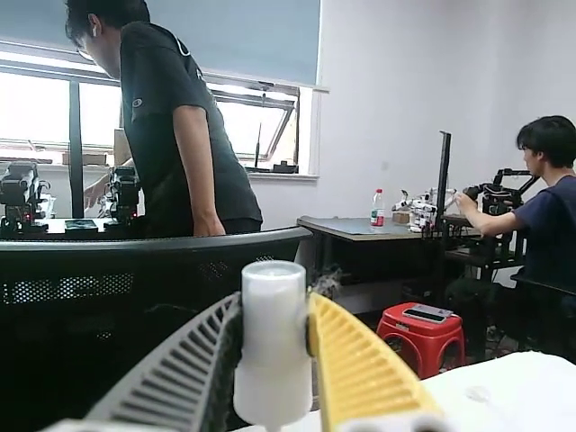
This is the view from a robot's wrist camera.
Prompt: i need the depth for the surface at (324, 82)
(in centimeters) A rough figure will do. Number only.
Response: 210

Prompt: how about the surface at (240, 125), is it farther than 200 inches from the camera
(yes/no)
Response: no

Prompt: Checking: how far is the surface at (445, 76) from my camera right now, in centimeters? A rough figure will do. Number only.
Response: 242

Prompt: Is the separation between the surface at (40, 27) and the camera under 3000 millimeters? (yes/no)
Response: yes

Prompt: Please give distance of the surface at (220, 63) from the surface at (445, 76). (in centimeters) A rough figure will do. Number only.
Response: 137

